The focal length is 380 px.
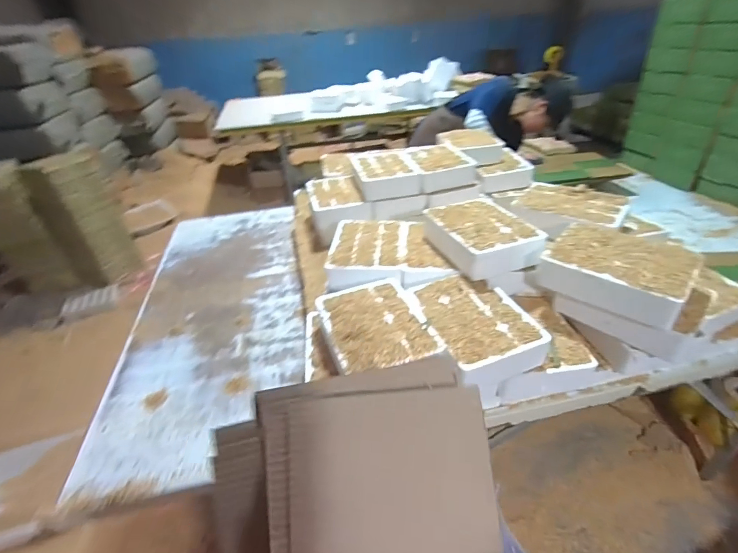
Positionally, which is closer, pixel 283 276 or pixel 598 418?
pixel 283 276

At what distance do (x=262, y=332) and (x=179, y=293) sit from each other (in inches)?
14.36

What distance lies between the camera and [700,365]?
0.861 m

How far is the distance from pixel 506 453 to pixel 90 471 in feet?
4.220

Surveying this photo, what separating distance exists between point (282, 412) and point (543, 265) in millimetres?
648

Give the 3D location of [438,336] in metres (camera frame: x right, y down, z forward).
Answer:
(0.128, 0.111, 0.700)

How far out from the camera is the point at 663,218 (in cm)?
146.3

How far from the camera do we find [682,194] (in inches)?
59.55

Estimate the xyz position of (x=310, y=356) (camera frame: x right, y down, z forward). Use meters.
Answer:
(-0.119, 0.163, 0.776)

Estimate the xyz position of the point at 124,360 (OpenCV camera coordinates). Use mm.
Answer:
(-632, 217, 987)

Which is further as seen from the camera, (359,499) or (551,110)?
(551,110)

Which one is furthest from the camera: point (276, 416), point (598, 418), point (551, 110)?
point (551, 110)

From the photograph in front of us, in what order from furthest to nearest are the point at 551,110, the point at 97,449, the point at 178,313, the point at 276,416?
the point at 551,110, the point at 178,313, the point at 97,449, the point at 276,416

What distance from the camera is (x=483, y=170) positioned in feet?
4.404

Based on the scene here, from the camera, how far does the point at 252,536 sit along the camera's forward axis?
0.323 metres

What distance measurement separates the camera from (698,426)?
1.562 m

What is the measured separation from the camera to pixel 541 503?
136.3 cm

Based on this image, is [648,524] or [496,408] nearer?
[496,408]

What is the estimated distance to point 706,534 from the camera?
126.0 cm

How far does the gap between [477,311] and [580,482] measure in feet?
3.753

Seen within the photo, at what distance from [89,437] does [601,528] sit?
61.61 inches

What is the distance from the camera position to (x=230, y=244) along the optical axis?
4.802ft

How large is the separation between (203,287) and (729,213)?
196.4 cm
